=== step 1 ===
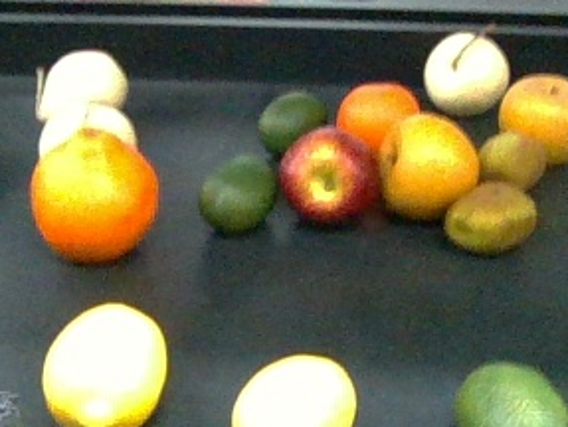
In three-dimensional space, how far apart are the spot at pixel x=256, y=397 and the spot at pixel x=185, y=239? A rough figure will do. 0.26 m
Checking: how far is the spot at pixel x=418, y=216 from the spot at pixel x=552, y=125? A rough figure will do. 0.18 m
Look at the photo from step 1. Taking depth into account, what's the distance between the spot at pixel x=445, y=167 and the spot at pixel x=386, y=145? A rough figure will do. 0.06 m
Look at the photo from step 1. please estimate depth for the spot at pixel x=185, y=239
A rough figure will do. 0.66 m
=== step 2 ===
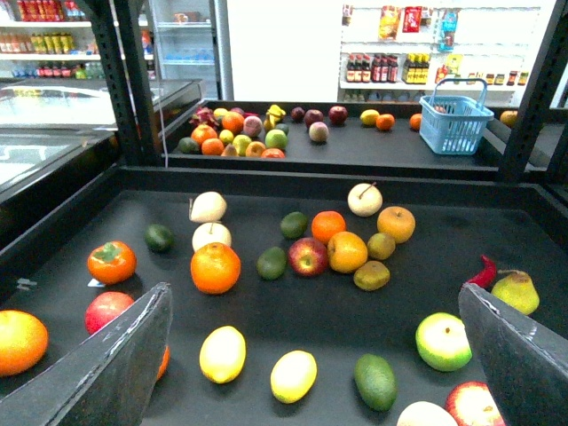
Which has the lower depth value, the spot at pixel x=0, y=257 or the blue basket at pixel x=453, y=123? the spot at pixel x=0, y=257
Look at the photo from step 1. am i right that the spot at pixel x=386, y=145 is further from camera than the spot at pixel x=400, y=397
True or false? true
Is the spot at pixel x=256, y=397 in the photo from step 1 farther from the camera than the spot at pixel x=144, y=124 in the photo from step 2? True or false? false
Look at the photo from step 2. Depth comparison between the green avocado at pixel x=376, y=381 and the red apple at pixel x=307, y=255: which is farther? the red apple
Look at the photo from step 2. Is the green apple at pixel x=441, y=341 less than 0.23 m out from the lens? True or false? false
